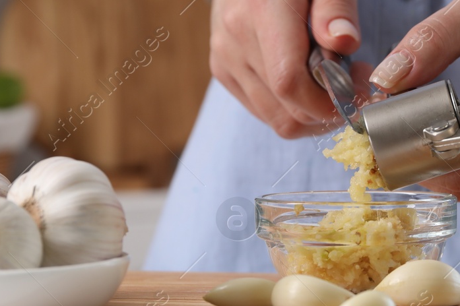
Prompt: Whats the length of the minced garlic in bowl
[1] 4.1 centimetres
[2] 8.5 centimetres
[3] 17.5 centimetres
[4] 36.1 centimetres
Response: 2

Prompt: The minced garlic in bowl at (354,233) is how far from the metal garlic press at (424,117)?
[1] 7.6 centimetres
[2] 3.6 centimetres
Response: 1

